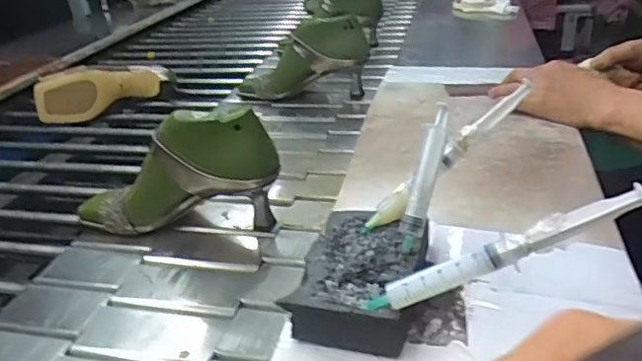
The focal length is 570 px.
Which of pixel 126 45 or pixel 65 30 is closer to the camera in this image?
pixel 126 45

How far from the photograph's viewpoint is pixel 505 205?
536 mm

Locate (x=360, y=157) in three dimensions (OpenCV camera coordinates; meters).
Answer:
(0.044, -0.026, 0.642)

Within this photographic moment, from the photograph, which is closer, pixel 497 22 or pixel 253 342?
pixel 253 342

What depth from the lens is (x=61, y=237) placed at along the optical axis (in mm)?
636

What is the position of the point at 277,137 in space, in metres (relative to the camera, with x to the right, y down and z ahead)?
(-0.066, -0.064, 0.848)

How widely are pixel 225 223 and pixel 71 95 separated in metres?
0.471

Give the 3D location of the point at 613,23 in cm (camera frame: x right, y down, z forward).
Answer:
(115.6, -62.2, 223.3)

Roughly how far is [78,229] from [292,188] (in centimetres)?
25.4

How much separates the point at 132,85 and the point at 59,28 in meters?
1.112

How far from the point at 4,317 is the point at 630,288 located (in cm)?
53.1

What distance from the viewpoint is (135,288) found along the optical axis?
542 mm

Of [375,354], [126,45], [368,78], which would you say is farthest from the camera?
[126,45]

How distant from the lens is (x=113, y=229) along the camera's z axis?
62.4 cm

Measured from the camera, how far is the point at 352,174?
1.982 ft

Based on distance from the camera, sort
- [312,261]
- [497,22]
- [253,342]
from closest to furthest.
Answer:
[312,261] → [253,342] → [497,22]

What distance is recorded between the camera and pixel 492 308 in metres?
0.405

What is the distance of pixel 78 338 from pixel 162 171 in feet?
0.592

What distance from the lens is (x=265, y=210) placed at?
2.003 ft

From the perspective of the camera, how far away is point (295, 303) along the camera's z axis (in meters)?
0.372

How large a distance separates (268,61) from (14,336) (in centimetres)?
86.1

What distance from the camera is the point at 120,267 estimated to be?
580 mm
